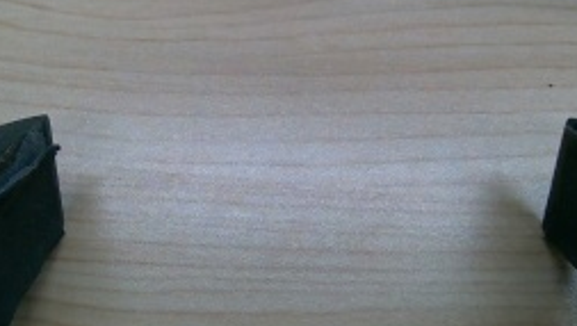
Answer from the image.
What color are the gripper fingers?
Black or very dark
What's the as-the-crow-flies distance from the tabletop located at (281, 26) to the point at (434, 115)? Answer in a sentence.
My estimate is 4.0 centimetres.
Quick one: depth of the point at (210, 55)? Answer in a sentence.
Its depth is about 11.0 centimetres.
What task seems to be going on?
No clear task is visible; the open gripper is over a bare surface with nothing between its fingers.
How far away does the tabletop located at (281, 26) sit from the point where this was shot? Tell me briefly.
Somewhere near 11.4 centimetres.
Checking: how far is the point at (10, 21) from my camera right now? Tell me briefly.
Approximately 11.1 centimetres.
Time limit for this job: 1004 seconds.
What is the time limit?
1004 seconds
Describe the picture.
Two dark gripper fingers sit at the left and right edges, spread wide over a bare, light wood-grain surface.
